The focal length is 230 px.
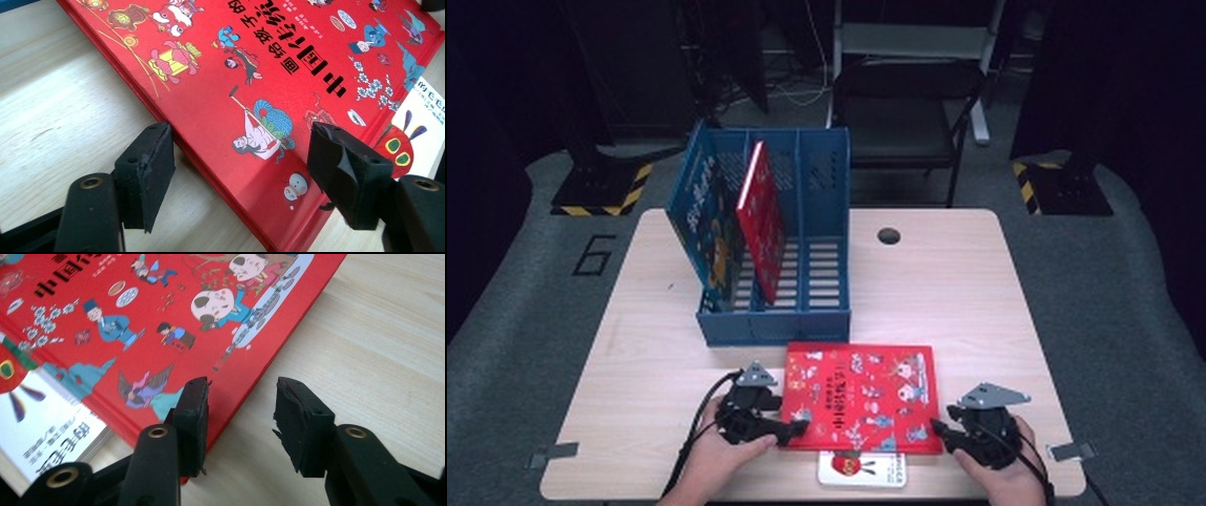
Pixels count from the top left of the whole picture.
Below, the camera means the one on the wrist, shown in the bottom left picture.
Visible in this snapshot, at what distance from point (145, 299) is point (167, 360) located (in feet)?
0.171

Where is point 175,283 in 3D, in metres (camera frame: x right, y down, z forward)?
(-0.029, -0.060, 0.143)

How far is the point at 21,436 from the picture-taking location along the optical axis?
0.127 metres

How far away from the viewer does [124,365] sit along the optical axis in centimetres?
11.4

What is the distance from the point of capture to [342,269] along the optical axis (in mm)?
181

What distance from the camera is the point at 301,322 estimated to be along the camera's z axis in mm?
162

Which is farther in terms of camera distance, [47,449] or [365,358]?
[365,358]

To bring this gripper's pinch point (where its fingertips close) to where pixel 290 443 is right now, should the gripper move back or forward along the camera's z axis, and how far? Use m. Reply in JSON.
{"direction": "back", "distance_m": 0.028}

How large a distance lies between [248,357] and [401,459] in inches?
3.91

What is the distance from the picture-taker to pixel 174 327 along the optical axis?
0.125 meters

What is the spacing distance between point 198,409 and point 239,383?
0.114 ft

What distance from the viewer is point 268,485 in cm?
11.9

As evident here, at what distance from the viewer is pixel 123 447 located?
5.20 inches

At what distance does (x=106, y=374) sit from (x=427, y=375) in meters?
0.186

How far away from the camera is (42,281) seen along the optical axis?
16.3cm

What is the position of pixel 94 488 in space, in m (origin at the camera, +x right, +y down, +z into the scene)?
(-0.032, 0.027, 0.056)

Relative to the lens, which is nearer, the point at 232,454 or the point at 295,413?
the point at 295,413

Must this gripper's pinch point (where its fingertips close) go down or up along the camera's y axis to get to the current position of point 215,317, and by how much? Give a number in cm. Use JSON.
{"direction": "up", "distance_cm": 4.0}

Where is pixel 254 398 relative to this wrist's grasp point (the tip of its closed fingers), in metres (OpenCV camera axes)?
(0.011, 0.005, 0.028)

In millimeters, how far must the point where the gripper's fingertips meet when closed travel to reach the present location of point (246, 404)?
28

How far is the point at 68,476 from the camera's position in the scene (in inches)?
2.14

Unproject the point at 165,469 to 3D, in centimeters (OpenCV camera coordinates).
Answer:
(-1.3, 2.1, 5.2)

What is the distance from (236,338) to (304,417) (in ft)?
0.188

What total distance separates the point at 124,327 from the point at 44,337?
0.049 meters

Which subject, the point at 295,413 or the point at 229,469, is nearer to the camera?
the point at 295,413

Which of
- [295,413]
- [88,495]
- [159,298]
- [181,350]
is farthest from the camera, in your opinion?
[159,298]

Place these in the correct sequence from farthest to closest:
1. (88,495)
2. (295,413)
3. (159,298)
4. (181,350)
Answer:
1. (159,298)
2. (181,350)
3. (295,413)
4. (88,495)
